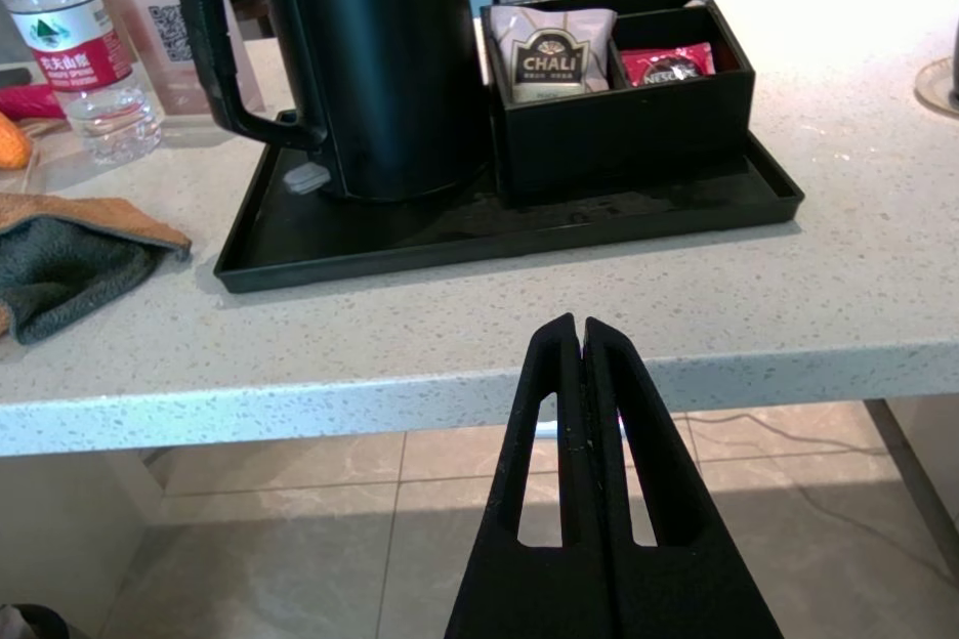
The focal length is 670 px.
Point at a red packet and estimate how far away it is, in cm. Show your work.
Location: (656, 66)
Edges: (626, 69), (712, 58)
Apparent size = sqrt((712 - 626)^2 + (69 - 58)^2) = 87 px
True size: about 6.2 cm
Depth = focal length * true size / apparent size = 670 * 6.2 / 87 = 47.7 cm
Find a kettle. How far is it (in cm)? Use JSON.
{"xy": [382, 62], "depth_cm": 41.3}
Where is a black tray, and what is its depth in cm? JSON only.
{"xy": [304, 240], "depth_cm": 44.6}
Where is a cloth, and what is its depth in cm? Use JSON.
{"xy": [13, 262], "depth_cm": 41.5}
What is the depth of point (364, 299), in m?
0.399
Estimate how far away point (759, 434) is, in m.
1.401
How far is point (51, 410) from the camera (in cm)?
36.5
